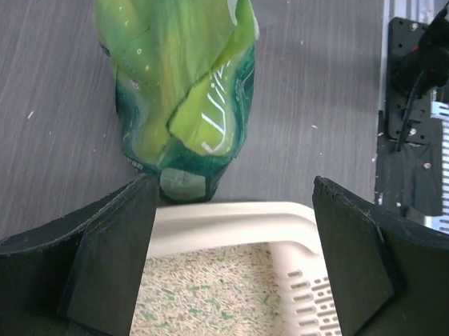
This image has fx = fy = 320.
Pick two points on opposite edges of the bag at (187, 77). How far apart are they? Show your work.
Actual span ≈ 14.1 cm
Edge pixels: (114, 77), (254, 77)
Span in pixels = 254 - 114 = 140 px
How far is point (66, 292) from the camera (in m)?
0.070
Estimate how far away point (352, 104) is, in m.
0.461
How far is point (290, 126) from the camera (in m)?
0.439
